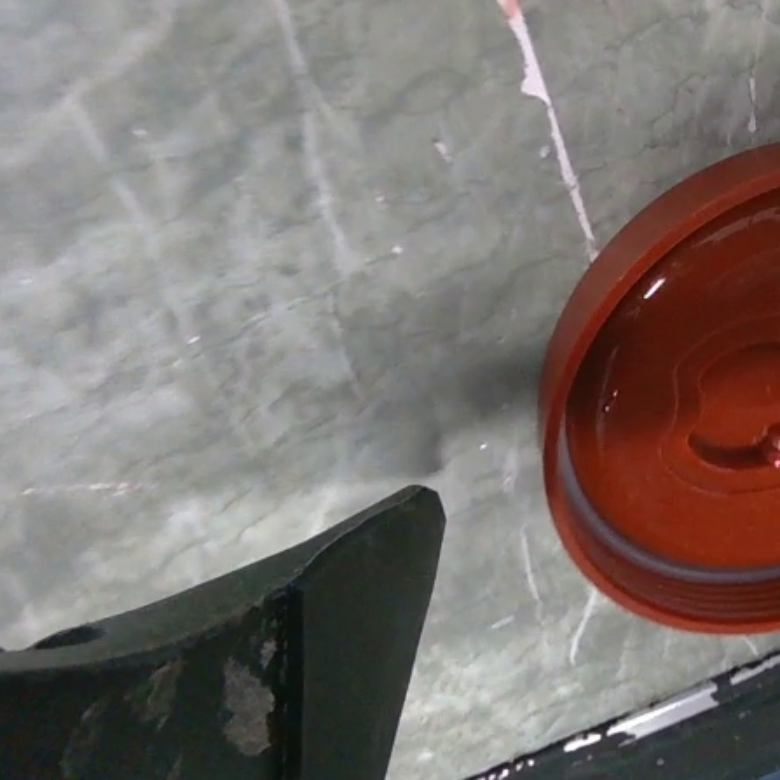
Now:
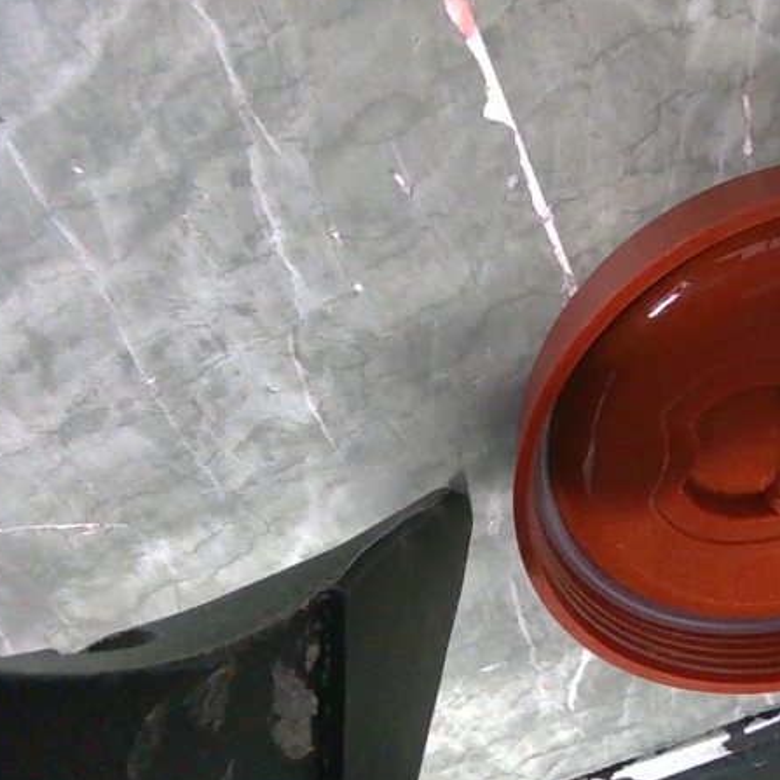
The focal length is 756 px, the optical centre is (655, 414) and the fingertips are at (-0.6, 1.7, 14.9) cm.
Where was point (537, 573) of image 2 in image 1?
[560, 523]
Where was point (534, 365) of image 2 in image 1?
[557, 326]
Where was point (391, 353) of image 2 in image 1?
[423, 313]
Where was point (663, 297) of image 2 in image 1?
[678, 260]
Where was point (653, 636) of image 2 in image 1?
[662, 585]
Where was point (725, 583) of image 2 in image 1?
[727, 533]
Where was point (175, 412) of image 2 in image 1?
[214, 371]
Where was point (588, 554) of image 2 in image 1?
[600, 508]
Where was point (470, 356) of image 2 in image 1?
[496, 316]
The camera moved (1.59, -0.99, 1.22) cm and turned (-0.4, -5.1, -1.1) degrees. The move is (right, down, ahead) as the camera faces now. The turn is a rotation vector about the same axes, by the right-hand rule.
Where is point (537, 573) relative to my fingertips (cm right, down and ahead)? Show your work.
In image 1: (560, 523)
Lens distortion: small
With the camera's turn undone = (560, 523) rotated by (0.4, 5.1, 1.1) degrees = (626, 516)
Shift in x = 626 - 537 = 89 px
Pixels from centre = 626 - 655 = -29 px
Depth = (focal length * move right - pixels from centre * move ahead) / shift = (756 * 1.59 - (-29) * 1.22) / 89 = (1202.04 - (-35.38)) / 89 = 1237.42 / 89 = 13.9 cm
Right of the camera = (x - centre x) * depth / focal length = (537 - 655) * 13.9 / 756 = -2.2 cm
Down from the camera = (y - centre y) * depth / focal length = (573 - 414) * 13.9 / 756 = 2.9 cm
Offset = (right, down, depth) - fingertips = (-2.2, 2.9, 13.9) - (-0.6, 1.7, 14.9) = (-1.6, 1.2, -1.0) cm
Is that point where the fingertips would close? yes
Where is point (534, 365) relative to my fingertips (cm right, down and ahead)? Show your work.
In image 1: (557, 326)
Lens distortion: small
With the camera's turn undone = (557, 326) rotated by (0.4, 5.1, 1.1) degrees = (627, 320)
Shift in x = 627 - 534 = 93 px
Pixels from centre = 627 - 655 = -28 px
Depth = (focal length * move right - pixels from centre * move ahead) / shift = (756 * 1.59 - (-28) * 1.22) / 93 = (1202.04 - (-34.16)) / 93 = 1236.2 / 93 = 13.3 cm
Right of the camera = (x - centre x) * depth / focal length = (534 - 655) * 13.3 / 756 = -2.1 cm
Down from the camera = (y - centre y) * depth / focal length = (365 - 414) * 13.3 / 756 = -0.9 cm
Offset = (right, down, depth) - fingertips = (-2.1, -0.9, 13.3) - (-0.6, 1.7, 14.9) = (-1.5, -2.6, -1.6) cm
Is that point where the fingertips would close? no
